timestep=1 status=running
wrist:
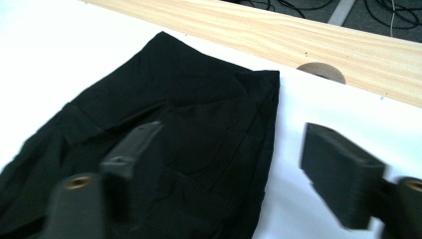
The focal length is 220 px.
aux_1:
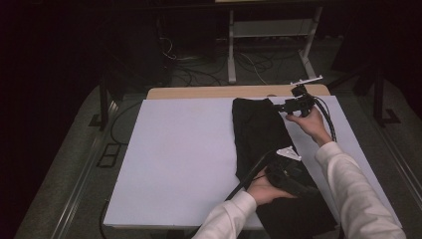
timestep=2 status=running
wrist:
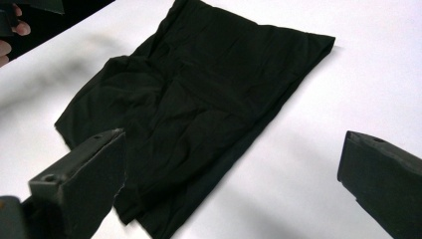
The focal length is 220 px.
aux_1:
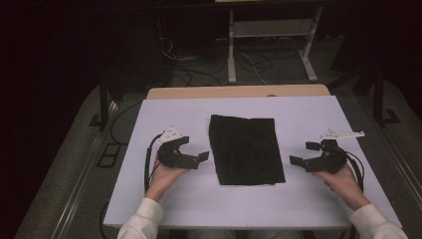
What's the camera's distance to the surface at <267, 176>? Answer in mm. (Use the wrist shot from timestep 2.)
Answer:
158 mm
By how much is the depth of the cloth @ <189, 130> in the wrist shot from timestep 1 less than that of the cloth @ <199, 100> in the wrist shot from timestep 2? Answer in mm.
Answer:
60 mm
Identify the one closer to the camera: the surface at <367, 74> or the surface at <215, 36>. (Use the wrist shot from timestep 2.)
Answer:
the surface at <367, 74>
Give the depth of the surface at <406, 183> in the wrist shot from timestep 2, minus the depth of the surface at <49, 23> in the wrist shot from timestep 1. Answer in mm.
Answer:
-265 mm
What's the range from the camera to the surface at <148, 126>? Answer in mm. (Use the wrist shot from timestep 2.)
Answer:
215 mm
